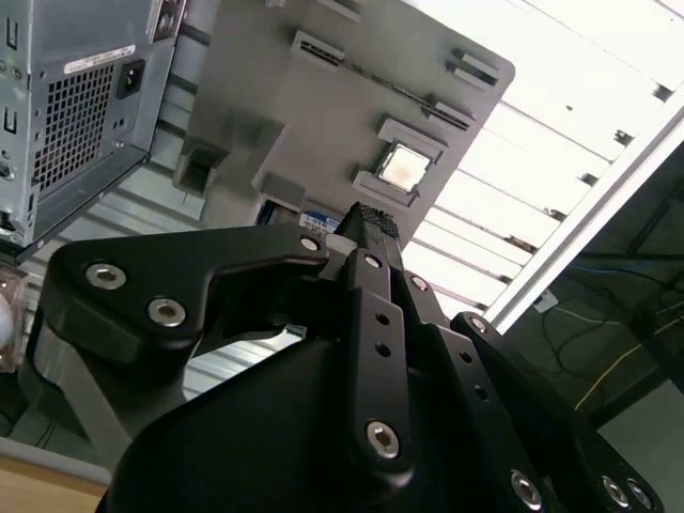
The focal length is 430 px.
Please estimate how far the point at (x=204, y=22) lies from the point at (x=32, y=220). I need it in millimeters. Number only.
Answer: 190
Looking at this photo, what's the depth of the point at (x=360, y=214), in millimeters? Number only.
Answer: 164
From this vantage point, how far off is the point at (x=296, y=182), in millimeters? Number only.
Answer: 370
